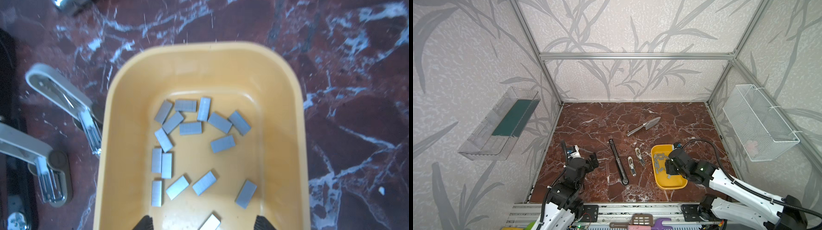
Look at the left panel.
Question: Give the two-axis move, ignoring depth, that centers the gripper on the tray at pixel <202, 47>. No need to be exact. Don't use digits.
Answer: right zero centimetres / up nine centimetres

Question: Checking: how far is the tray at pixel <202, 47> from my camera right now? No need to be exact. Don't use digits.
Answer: fourteen centimetres

